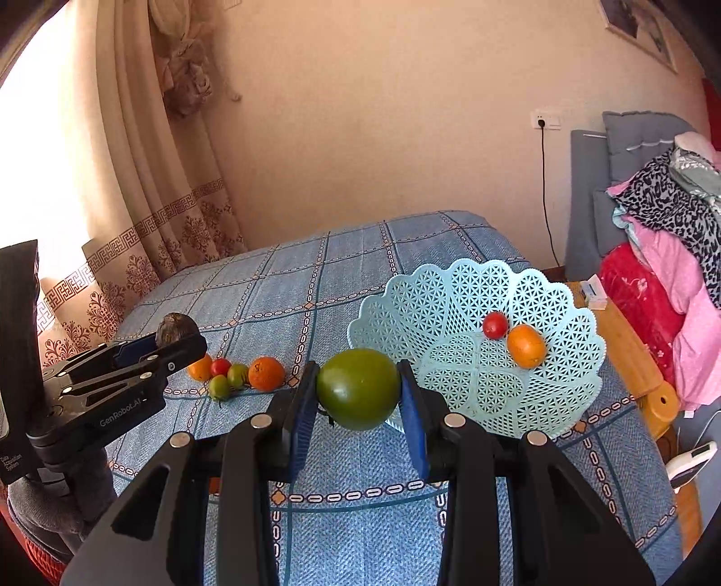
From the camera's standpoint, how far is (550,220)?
1187mm

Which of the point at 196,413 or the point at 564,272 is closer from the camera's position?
the point at 196,413

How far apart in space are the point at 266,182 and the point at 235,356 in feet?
3.387

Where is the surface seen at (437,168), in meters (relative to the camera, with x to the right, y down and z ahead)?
(0.354, -0.570, 1.097)

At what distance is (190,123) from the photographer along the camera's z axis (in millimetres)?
839

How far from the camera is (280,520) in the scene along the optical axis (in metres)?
0.161

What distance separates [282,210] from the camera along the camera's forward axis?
121.4 cm

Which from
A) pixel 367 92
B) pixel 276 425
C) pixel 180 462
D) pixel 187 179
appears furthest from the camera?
pixel 367 92

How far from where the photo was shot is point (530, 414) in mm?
171

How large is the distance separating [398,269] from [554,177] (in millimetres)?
1282

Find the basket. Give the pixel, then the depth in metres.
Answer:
(432,288), 0.293 metres

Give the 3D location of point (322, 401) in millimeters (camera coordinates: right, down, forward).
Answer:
(-14, 41, 105)

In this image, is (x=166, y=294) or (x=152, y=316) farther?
(x=166, y=294)

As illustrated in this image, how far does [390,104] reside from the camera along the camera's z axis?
0.945 m

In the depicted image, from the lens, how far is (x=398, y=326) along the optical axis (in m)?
0.272

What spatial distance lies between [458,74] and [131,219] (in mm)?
1327

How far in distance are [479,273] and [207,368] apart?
341 mm

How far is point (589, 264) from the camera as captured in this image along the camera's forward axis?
3.519 feet
